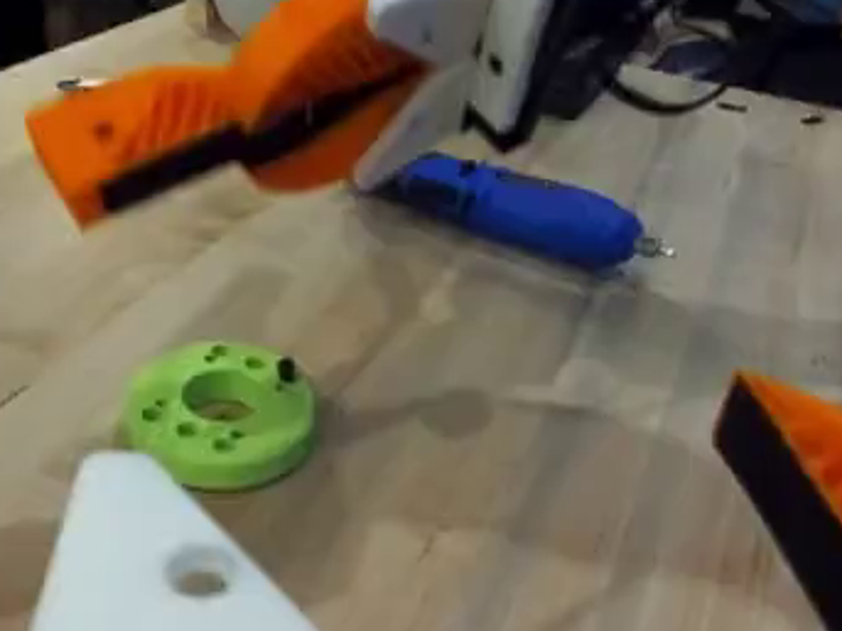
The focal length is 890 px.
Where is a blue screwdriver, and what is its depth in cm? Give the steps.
Position in the image: (516, 207)
Endpoints: (504, 245), (528, 175)
Apparent size = √((528 - 504)² + (245 - 175)²) = 74 px
True size ≈ 4.6 cm
Distance = focal length · true size / apparent size = 890 · 4.6 / 74 = 55.3 cm
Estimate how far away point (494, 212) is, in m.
0.573
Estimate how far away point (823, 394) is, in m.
0.483
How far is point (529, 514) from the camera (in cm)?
39.5
